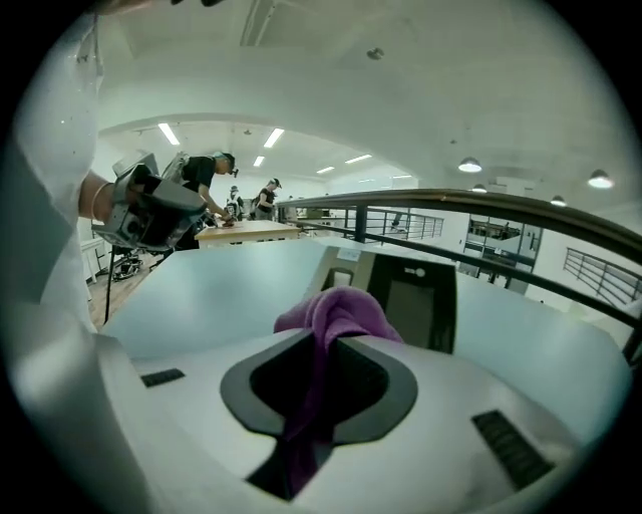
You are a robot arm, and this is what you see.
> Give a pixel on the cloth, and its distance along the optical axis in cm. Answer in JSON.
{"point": [337, 309], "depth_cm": 10.4}
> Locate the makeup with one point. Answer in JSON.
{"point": null}
